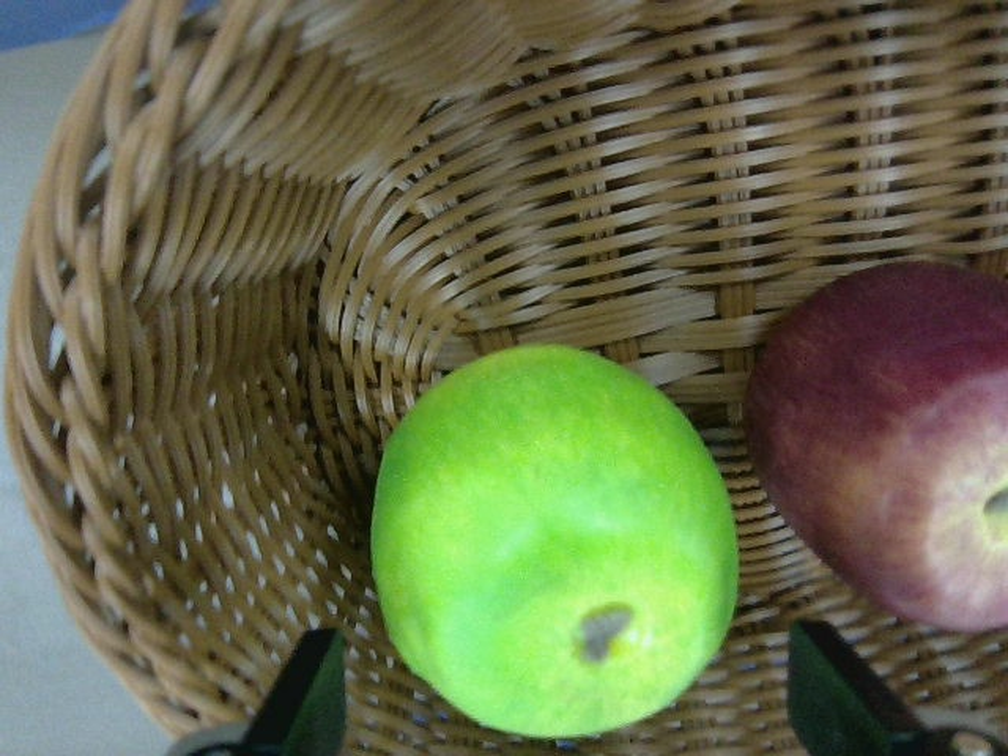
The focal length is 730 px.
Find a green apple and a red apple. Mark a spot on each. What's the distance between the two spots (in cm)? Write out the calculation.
Green apple: pixel (555, 547), depth ≈ 13.9 cm
Red apple: pixel (876, 394), depth ≈ 14.8 cm
Difference across the image ≈ 7.2 cm
Depth difference = 14.8 − 13.9 = 0.9 cm
Total distance = √(difference across the image² + depth difference²) = √(7.2² + 0.9²) = 7.3 cm
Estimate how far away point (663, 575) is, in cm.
14.3
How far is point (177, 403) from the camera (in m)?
0.147
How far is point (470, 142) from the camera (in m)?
0.168
